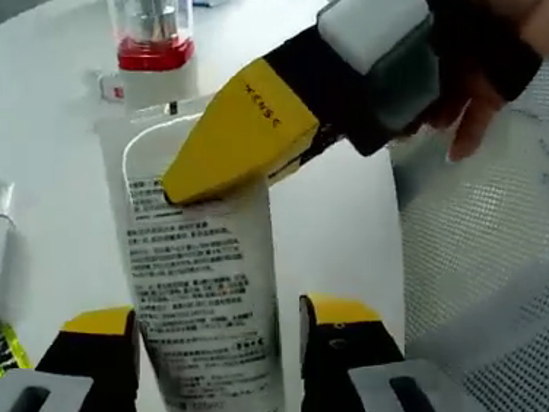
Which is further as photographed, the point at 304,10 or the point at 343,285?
the point at 304,10

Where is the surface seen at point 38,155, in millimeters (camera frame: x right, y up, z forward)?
(-239, 45, 247)

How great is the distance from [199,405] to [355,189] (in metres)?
0.213

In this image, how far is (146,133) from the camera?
0.297ft

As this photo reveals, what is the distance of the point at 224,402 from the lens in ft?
0.308

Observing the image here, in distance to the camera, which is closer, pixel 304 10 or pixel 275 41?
pixel 275 41

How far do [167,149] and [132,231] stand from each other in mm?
28

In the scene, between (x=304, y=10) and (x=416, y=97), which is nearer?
(x=416, y=97)

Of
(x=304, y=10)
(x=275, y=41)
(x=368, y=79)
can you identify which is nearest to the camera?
(x=368, y=79)

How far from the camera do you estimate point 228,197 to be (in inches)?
3.59

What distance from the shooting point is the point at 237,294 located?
3.69 inches

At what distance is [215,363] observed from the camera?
94 millimetres

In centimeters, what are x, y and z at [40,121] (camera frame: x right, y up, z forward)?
(-27.6, 9.3, 28.1)

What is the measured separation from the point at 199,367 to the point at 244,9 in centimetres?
73.6

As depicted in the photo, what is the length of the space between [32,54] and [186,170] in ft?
2.056

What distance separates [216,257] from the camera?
0.299 feet

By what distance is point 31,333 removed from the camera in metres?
0.145

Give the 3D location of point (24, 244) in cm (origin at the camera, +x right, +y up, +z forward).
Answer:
(-19.1, -3.9, 18.4)

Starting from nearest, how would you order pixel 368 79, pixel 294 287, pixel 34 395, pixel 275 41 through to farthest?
1. pixel 34 395
2. pixel 368 79
3. pixel 294 287
4. pixel 275 41

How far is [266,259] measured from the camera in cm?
9.7

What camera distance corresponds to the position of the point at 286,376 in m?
0.162

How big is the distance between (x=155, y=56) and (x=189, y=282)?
0.359ft

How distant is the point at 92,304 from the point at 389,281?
0.200 meters
